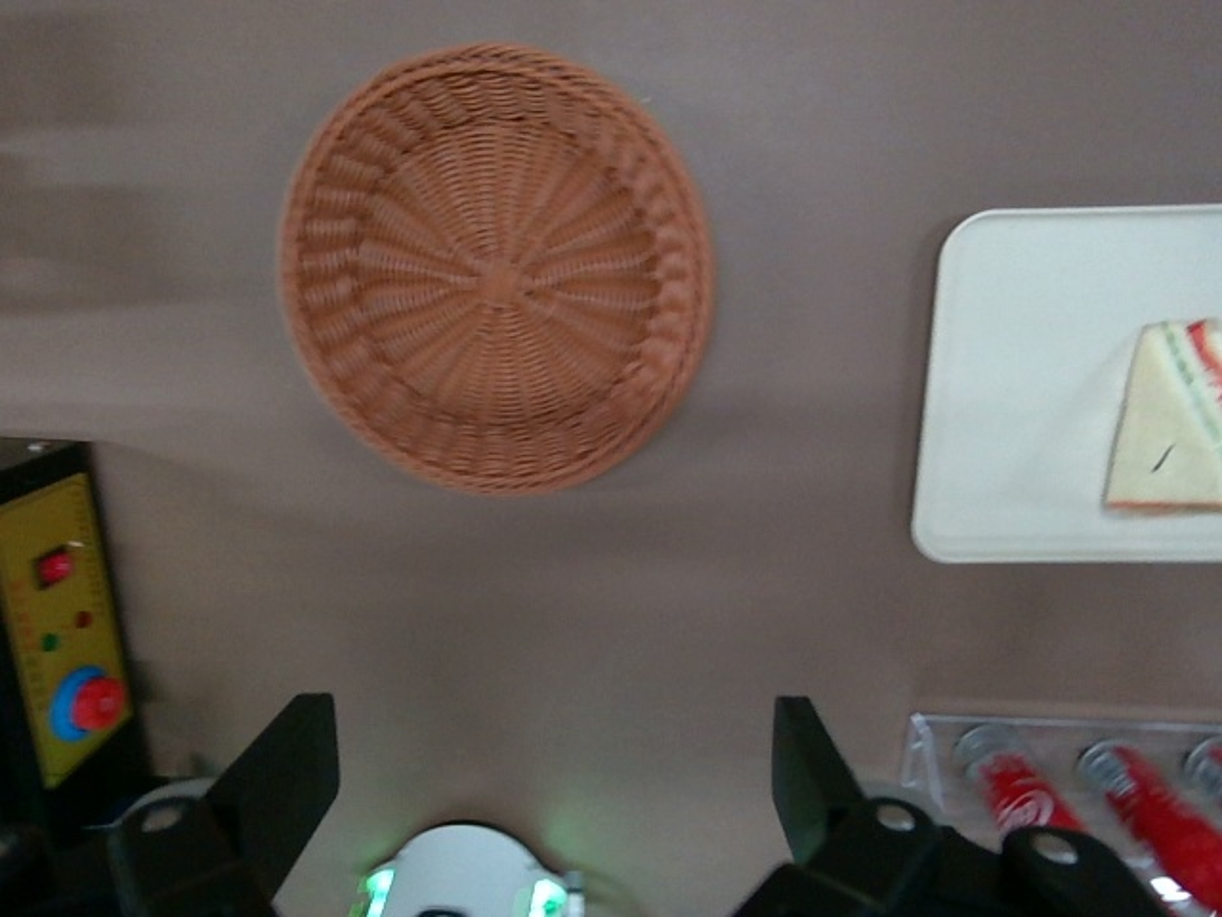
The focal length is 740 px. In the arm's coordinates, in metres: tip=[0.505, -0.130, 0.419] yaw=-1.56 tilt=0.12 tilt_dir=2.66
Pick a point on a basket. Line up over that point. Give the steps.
Basket: at (499, 258)
Spot straight below the gripper: (627, 394)
Offset right in the picture ≈ -0.092 m
Offset up in the picture ≈ 0.096 m
Picture right, in the arm's axes = (cos(yaw), sin(yaw)) = (cos(-1.56), sin(-1.56)) = (0.011, -1.000)
Picture up, in the arm's axes = (-sin(yaw), cos(yaw)) = (1.000, 0.011)
Move = offset right * picture right + offset up * picture up = -0.092 * (0.011, -1.000) + 0.096 * (1.000, 0.011) = (0.095, 0.093) m
New position = tip + move = (0.505, -0.130) + (0.095, 0.093) = (0.600, -0.037) m
Length of the move = sqrt(0.095^2 + 0.093^2) = 0.133 m
Lined up before moving (within 0.02 m)? 0.133 >= 0.02, so no
